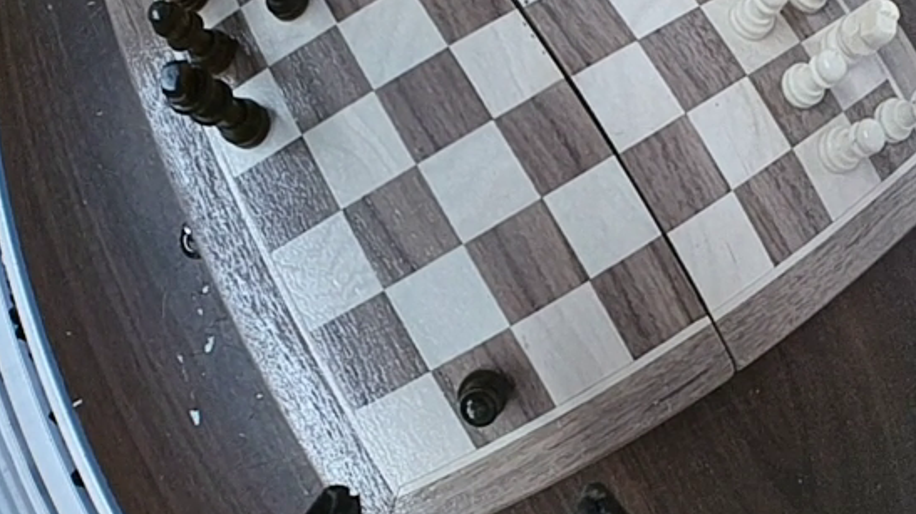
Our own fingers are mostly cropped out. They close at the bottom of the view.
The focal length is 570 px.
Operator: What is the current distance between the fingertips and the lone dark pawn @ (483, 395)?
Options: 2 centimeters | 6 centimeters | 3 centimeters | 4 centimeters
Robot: 6 centimeters
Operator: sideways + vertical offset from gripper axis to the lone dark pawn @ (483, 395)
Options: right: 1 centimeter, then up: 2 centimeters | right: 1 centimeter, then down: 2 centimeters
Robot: right: 1 centimeter, then down: 2 centimeters
